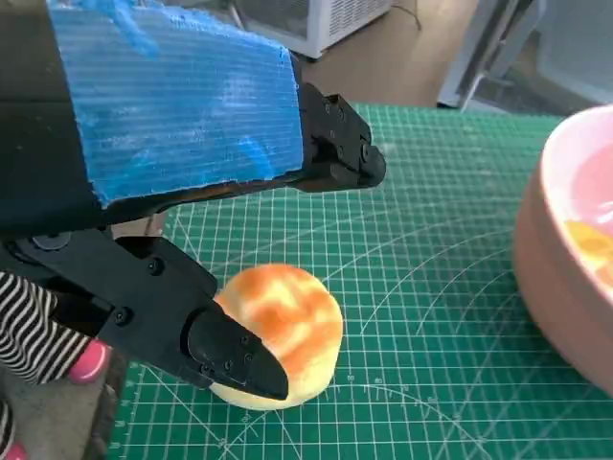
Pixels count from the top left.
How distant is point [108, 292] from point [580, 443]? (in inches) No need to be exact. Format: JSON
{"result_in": 10}
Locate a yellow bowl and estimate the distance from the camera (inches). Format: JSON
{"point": null, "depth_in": null}
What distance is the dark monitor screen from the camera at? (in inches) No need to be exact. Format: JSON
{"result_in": null}
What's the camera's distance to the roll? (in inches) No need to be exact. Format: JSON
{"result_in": 7}
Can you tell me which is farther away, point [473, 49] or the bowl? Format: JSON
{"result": "point [473, 49]"}
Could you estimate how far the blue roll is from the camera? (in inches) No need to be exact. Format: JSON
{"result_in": null}
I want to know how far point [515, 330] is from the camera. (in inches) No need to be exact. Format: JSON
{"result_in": 9}
